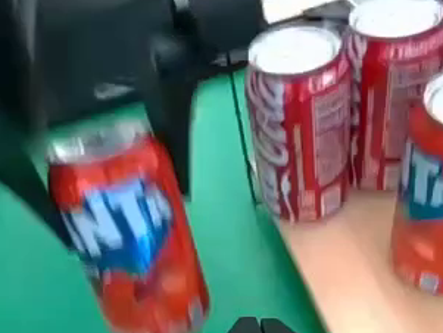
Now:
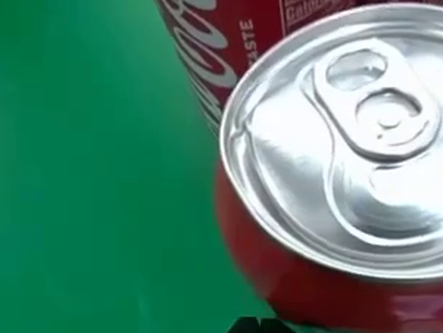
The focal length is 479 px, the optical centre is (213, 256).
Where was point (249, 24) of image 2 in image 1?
[298, 125]
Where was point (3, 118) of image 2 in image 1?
hidden
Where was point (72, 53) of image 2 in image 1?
hidden
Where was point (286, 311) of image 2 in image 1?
moved
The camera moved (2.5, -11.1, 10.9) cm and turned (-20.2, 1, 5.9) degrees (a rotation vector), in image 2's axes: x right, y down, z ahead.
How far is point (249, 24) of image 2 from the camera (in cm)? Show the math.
Same point in image 1: (298, 125)
Lens distortion: small
Corrected for the turn = (298, 125) rotated by (20.2, -1, -5.9) degrees = (278, -95)
Parallax in y = -95 - 24 = -119 px
Pixels from centre = -95 - 256 = -351 px
Depth = (focal length * move down - pixels from centre * move ahead) / parallax = (479 * (-11.1) - (-351) * 10.9) / (-119) = (-5316.9 - (-3825.9)) / (-119) = -1491 / (-119) = 12.5 cm
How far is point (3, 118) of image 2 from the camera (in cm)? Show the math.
Same point in image 1: hidden, so can't triangulate
Depth ~ 32.4 cm
